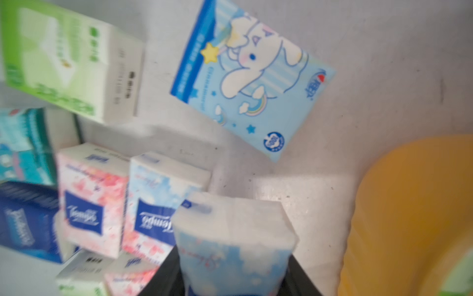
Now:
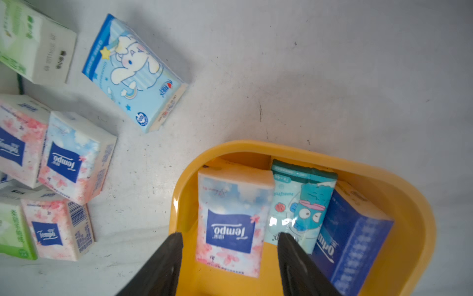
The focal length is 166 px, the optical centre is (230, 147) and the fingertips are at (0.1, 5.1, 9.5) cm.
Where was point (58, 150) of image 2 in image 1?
[148, 208]
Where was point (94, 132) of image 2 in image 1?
[189, 173]
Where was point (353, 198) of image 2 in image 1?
out of view
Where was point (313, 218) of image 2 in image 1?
out of view
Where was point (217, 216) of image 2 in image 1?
out of view
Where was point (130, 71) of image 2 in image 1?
[254, 72]
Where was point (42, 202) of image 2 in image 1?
[132, 274]
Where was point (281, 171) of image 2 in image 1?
out of view
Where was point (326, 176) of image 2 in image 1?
out of view
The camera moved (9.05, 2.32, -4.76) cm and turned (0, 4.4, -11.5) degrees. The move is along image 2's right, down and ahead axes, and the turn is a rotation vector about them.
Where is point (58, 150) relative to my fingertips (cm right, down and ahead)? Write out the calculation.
Match in image 1: (148, 208)
Lens distortion: small
Corrected for the turn = (148, 208) rotated by (0, -4.4, 11.5) degrees = (120, 191)
Shift in x = 120 - 58 = 62 px
Pixels from centre = 120 - 230 = -110 px
Depth = (focal length × move right - pixels from centre × move ahead) / shift = (166 × 9.05 - (-110) × (-4.76)) / 62 = (1502.3 - 523.6) / 62 = 978.7 / 62 = 15.8 cm
Right of the camera = (x - centre x) × depth / focal length = (58 - 230) × 15.8 / 166 = -16.4 cm
Down from the camera = (y - centre y) × depth / focal length = (150 - 147) × 15.8 / 166 = 0.3 cm
Offset = (right, down, depth) - fingertips = (-16.4, 0.3, 15.8) - (0.1, 5.1, 9.5) = (-16.5, -4.8, 6.3) cm
Between the fingers? no
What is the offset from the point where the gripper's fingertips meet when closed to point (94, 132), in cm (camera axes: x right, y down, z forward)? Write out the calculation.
Match in image 1: (189, 173)
Lens distortion: small
Corrected for the turn = (189, 173) rotated by (0, -4.4, 11.5) degrees = (171, 163)
Shift in x = 171 - 94 = 77 px
Pixels from centre = 171 - 230 = -59 px
Depth = (focal length × move right - pixels from centre × move ahead) / shift = (166 × 9.05 - (-59) × (-4.76)) / 77 = (1502.3 - 280.84) / 77 = 1221.46 / 77 = 15.9 cm
Right of the camera = (x - centre x) × depth / focal length = (94 - 230) × 15.9 / 166 = -13.0 cm
Down from the camera = (y - centre y) × depth / focal length = (132 - 147) × 15.9 / 166 = -1.4 cm
Offset = (right, down, depth) - fingertips = (-13.0, -1.4, 15.9) - (0.1, 5.1, 9.5) = (-13.1, -6.5, 6.4) cm
Between the fingers? no
